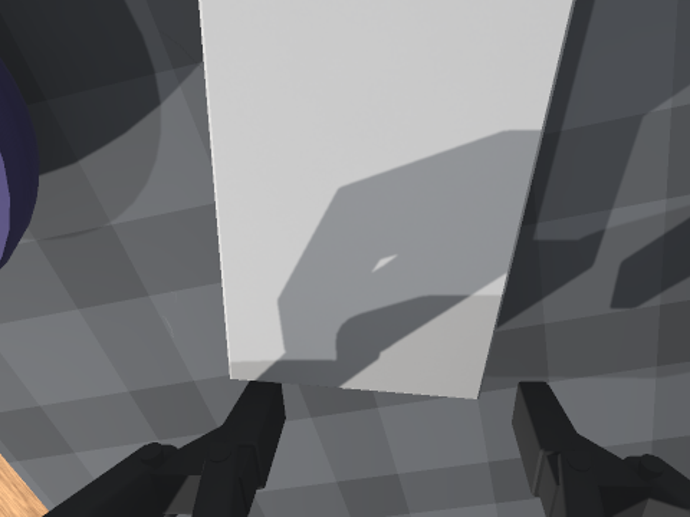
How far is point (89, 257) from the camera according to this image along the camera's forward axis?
13.6 cm

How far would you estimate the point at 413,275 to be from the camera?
0.10 metres

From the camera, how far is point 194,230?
12.9 cm

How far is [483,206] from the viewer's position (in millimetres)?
94

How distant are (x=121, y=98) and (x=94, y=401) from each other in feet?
0.34

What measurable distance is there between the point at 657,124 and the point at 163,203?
0.12 metres

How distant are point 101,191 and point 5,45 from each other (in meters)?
0.04

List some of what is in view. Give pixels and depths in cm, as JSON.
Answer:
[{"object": "box", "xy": [373, 181], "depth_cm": 9.4}]

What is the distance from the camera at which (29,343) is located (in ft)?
0.50

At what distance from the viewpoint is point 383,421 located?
0.508ft

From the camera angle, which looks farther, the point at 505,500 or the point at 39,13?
the point at 505,500

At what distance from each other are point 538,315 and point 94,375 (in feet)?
0.46

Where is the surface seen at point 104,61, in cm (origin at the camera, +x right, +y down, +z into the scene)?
(-5.5, -4.5, 11.1)

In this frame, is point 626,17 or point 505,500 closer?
point 626,17

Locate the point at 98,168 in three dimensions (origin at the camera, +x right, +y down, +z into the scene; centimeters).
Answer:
(-6.2, -2.3, 12.4)

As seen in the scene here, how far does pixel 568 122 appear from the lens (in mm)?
105

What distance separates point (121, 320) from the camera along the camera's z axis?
14.5 cm
